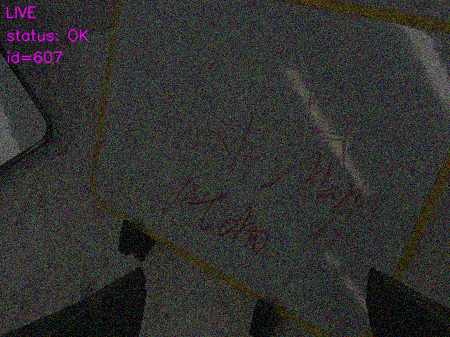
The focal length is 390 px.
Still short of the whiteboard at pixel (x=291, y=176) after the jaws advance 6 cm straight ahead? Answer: yes
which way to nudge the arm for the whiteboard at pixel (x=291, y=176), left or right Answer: right
